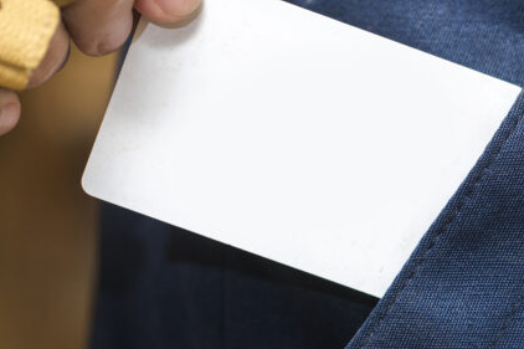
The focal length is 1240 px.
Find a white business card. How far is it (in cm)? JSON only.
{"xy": [292, 135], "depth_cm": 26.9}
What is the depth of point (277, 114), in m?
0.269
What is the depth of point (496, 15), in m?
0.277
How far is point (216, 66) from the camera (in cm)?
26.5
